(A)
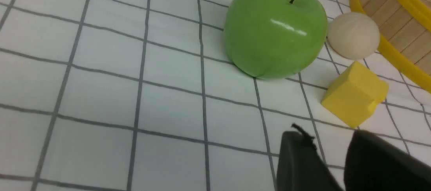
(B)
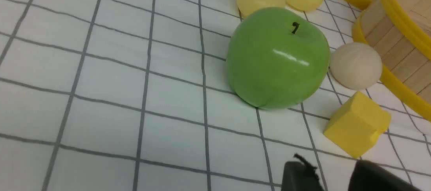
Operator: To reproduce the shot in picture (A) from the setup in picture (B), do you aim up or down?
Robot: down
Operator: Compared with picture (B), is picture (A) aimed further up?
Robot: no
